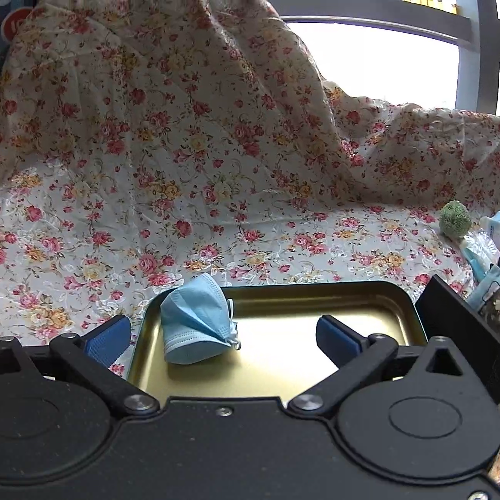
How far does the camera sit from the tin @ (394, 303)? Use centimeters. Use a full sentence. The tin @ (394, 303) sits 29.3 cm from the camera.
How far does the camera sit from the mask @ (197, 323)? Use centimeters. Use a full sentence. The mask @ (197, 323) sits 27.5 cm from the camera.
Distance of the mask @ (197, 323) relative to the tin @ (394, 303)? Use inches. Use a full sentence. The distance of the tin @ (394, 303) from the mask @ (197, 323) is about 9.0 in.
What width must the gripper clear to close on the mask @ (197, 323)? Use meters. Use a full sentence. To fit around the mask @ (197, 323), the fingers should spread 0.075 m.
